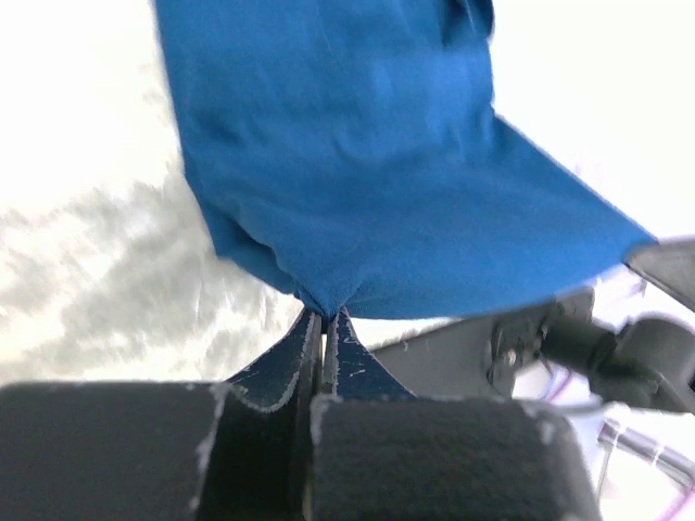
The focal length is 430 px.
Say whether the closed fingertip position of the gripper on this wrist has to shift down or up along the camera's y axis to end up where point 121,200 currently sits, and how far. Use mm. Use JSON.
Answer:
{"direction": "up", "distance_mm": 48}

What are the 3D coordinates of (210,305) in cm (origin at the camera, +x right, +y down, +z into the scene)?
(-7.8, 2.4, 24.4)

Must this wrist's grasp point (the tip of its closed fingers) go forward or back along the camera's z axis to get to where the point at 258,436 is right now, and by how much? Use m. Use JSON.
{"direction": "back", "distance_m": 0.104}

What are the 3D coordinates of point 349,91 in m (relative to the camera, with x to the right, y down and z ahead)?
(0.002, -0.104, 0.256)

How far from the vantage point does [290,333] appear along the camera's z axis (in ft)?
0.371

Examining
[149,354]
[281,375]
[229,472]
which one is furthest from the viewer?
[149,354]

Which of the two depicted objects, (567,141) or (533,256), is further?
(567,141)

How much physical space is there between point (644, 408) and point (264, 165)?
0.389m

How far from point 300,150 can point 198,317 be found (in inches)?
4.43

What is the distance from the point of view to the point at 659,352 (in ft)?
1.202

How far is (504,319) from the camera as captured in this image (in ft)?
1.382

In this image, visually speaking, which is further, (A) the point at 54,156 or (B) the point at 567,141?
(B) the point at 567,141

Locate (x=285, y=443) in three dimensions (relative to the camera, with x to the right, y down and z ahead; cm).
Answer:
(-0.7, 2.2, 5.1)

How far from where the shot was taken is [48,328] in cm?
19.8

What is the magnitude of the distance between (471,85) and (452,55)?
0.095ft

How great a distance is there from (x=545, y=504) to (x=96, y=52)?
0.226m

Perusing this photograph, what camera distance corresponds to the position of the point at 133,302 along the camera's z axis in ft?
0.716

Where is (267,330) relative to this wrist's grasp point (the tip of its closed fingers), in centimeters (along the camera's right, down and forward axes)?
(-4.4, 2.5, 12.1)

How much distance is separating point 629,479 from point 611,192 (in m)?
0.511

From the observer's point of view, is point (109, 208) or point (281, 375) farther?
point (109, 208)

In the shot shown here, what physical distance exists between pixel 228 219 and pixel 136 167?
0.169 feet

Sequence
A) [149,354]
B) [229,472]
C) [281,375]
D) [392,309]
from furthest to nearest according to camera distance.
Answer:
[149,354] > [392,309] > [281,375] > [229,472]

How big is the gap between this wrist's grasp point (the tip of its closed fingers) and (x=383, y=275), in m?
0.029

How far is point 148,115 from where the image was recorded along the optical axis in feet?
0.661

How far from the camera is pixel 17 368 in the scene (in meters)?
0.195

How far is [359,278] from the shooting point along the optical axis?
15.7cm

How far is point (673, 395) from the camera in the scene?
1.156 ft
